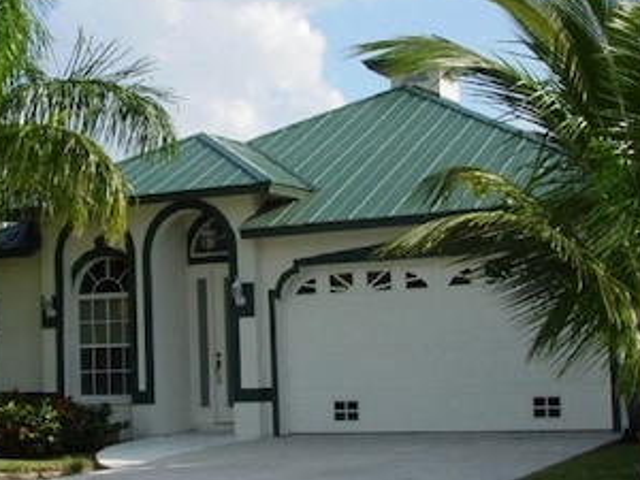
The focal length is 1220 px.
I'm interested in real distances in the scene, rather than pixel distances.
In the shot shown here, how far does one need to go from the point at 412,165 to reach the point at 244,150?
2894mm

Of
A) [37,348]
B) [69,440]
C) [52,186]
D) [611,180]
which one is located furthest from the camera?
[37,348]

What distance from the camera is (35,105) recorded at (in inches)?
541

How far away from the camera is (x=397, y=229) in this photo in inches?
639

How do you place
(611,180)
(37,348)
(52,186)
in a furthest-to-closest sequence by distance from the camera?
1. (37,348)
2. (52,186)
3. (611,180)

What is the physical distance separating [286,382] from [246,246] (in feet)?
6.57

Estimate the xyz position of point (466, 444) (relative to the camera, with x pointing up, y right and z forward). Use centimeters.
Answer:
(-249, 178, 1502)

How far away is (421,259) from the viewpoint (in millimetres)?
16569

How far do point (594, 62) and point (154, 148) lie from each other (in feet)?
21.6

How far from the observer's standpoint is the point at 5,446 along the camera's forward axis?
16.2 metres

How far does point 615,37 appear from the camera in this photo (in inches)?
329

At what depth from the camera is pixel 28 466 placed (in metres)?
15.1

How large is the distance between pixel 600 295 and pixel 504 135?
31.5ft

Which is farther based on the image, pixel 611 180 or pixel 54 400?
pixel 54 400

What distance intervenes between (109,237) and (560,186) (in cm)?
659

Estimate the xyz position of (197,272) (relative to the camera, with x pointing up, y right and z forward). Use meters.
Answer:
(-0.48, -1.85, 18.47)

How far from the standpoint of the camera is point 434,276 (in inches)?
651

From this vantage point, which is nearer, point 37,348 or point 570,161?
point 570,161

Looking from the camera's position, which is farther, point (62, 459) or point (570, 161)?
point (62, 459)

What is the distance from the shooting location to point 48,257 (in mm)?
18913

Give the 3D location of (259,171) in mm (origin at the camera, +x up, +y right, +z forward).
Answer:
(970, -863, 17296)

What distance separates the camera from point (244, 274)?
17.3 metres

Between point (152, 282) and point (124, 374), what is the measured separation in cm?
157
